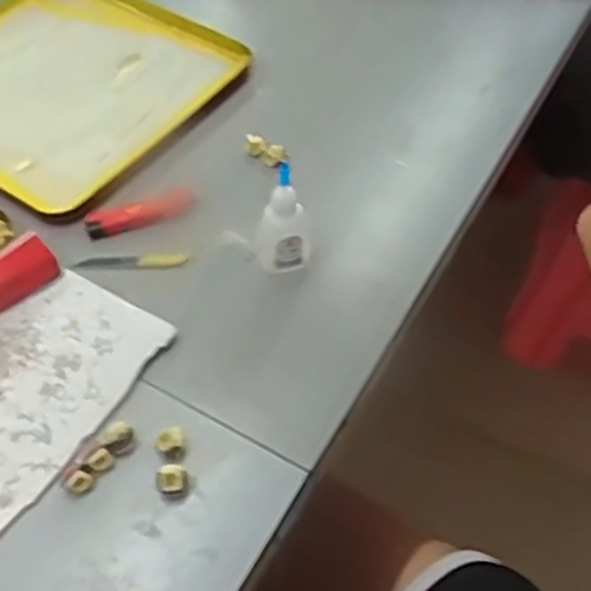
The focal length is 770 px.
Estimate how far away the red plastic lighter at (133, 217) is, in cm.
54.6
